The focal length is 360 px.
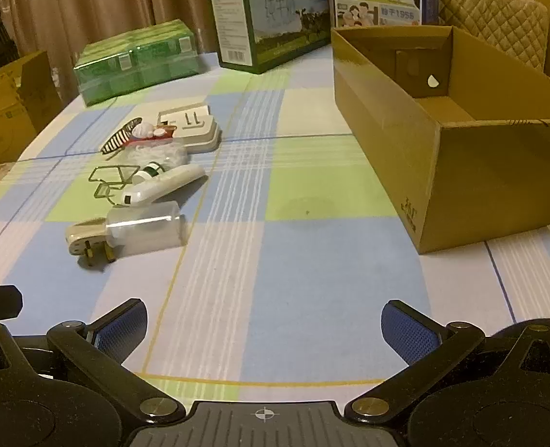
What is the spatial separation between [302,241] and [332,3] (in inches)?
26.48

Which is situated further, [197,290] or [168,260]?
[168,260]

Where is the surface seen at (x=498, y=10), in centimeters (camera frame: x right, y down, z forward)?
(55.3, -51.7, 65.0)

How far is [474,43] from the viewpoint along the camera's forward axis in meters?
0.432

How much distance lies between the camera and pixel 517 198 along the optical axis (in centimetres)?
28.0

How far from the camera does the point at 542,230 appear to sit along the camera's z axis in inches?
12.36

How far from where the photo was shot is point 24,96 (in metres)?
1.049

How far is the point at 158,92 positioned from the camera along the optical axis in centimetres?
68.7

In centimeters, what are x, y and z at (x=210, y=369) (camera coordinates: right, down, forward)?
(-4.7, 10.9, 25.3)

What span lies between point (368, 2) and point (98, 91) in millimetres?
611

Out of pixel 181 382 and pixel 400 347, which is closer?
pixel 400 347

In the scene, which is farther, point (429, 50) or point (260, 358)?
point (429, 50)

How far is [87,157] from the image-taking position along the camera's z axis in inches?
20.74

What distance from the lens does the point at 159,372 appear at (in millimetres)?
252

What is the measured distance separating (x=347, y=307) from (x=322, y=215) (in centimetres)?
11.5

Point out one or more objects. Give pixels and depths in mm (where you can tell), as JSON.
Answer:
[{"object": "clear plastic container", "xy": [146, 227]}, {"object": "white adapter", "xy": [190, 125], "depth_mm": 492}, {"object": "green milk carton", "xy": [269, 19], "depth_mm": 645}, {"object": "striped hair clip", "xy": [120, 137]}, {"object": "wire holder", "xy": [112, 179]}, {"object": "green wrapped pack", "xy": [137, 63], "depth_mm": 667}]

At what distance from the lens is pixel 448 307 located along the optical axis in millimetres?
270

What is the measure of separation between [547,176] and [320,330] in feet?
0.828
